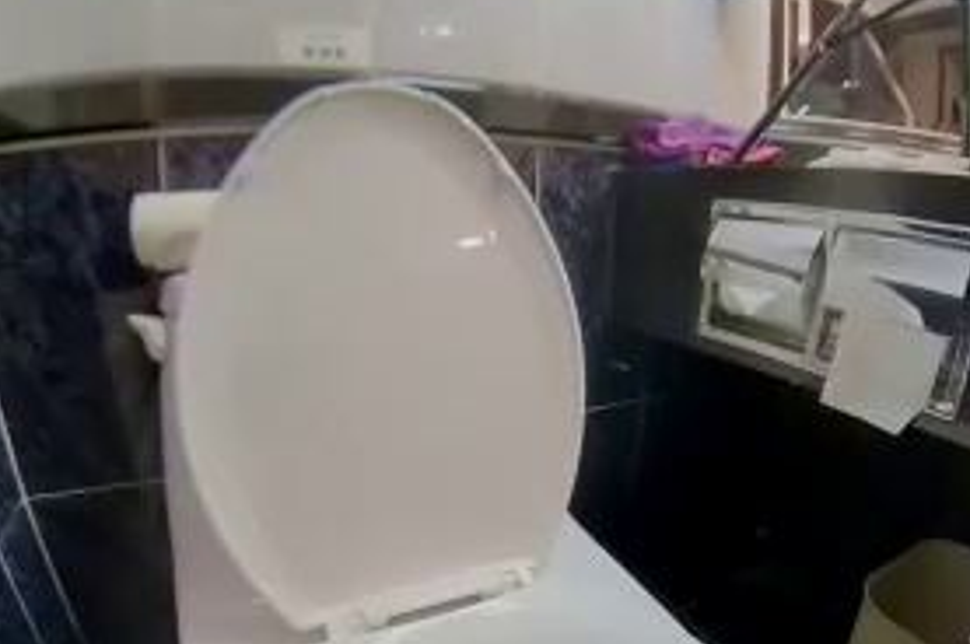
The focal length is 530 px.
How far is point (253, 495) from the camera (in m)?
0.394
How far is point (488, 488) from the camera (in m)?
0.477
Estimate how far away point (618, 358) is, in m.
0.832
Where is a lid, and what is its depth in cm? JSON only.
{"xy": [379, 358], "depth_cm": 43.1}
